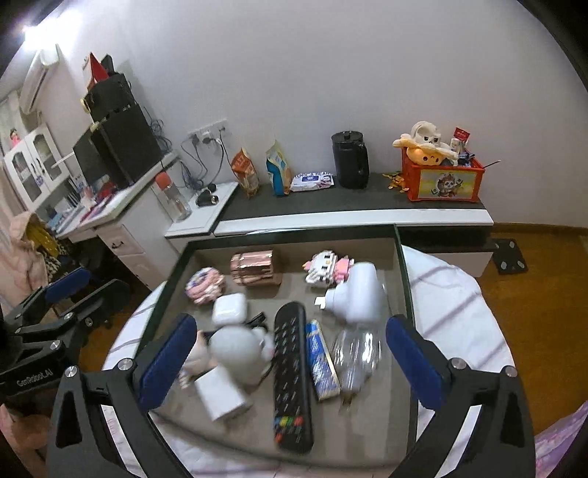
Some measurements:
Q: In this picture, how far from the camera is the dark-rimmed tray @ (x=402, y=279)? I need it in cm.
A: 20.1 centimeters
Q: Tell me how much more distant the white earbud case @ (x=230, y=309) is than the black remote @ (x=291, y=375). I need it in cm.
A: 7.2 centimeters
Q: How far off is the dark-rimmed tray @ (x=402, y=279) from the white figurine @ (x=241, y=352)? I need it in cm.
A: 16.3 centimeters
